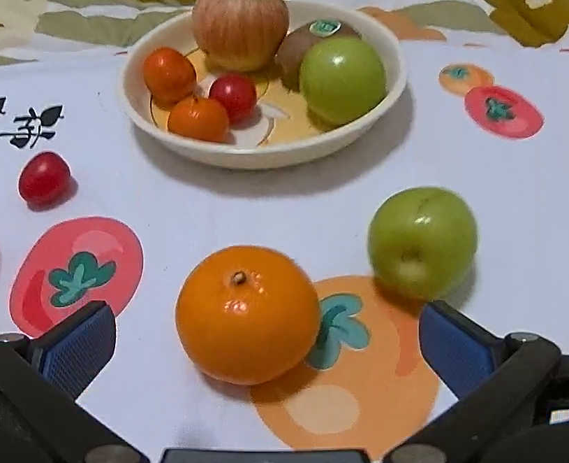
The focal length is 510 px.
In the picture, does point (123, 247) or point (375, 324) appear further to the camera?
point (123, 247)

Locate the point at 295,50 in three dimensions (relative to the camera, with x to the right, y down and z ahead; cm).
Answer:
(0.8, -12.2, 33.9)

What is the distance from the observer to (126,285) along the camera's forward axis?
0.263 m

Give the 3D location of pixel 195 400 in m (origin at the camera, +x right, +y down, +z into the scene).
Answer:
(-0.039, 0.076, 0.223)

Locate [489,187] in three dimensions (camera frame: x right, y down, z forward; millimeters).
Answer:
(125, -25, 298)

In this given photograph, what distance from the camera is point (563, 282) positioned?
0.825ft

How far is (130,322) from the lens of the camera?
250 mm

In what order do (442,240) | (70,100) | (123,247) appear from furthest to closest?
(70,100)
(123,247)
(442,240)

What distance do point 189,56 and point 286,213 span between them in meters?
0.180

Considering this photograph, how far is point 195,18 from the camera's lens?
0.347 m

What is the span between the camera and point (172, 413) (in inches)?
8.59

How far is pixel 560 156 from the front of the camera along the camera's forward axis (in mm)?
313

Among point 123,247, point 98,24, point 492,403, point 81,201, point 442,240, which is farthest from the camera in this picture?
point 98,24

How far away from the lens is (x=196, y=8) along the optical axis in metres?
0.341

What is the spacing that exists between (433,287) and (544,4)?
76.5 centimetres

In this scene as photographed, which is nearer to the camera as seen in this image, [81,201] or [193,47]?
[81,201]

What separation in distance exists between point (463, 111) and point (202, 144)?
187 millimetres

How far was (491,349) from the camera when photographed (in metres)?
0.097

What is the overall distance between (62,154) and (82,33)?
57.8cm

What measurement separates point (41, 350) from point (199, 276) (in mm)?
124

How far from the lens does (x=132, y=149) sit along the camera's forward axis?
0.334m

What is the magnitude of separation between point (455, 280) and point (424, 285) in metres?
0.015
